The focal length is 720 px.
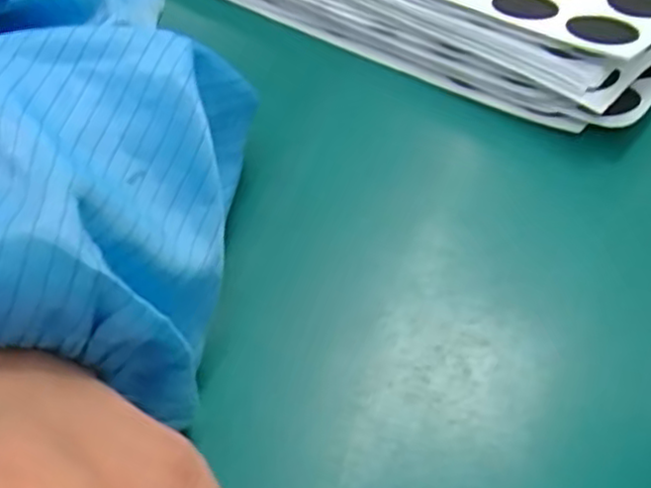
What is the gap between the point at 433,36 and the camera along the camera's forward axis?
335 millimetres

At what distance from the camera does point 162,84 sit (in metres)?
0.214

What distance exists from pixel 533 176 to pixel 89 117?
8.10 inches

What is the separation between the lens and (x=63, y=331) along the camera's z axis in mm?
165

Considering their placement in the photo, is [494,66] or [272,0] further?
[272,0]

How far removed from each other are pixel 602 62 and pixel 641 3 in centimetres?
4.3

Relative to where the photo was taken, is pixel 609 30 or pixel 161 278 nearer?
pixel 161 278

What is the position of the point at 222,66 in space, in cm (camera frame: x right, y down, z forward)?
(-3.6, -6.2, 24.5)

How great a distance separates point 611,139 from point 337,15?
147 millimetres

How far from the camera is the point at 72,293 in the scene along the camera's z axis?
15.6 cm

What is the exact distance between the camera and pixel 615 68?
11.84 inches

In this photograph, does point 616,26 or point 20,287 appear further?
point 616,26

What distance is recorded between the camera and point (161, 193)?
8.05 inches

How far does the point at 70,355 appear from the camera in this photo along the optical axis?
172mm

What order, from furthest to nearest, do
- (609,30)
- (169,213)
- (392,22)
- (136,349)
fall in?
(392,22) → (609,30) → (169,213) → (136,349)

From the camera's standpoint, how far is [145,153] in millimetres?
206

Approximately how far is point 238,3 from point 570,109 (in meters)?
0.187

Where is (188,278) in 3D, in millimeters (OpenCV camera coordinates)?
(-38, 10, 201)

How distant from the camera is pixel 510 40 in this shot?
31.4cm

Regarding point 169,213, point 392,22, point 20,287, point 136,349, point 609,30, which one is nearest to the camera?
point 20,287

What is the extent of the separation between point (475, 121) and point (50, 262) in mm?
228

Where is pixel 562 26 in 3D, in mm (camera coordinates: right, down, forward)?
(103, -95, 309)

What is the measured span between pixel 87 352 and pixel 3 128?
0.200 ft
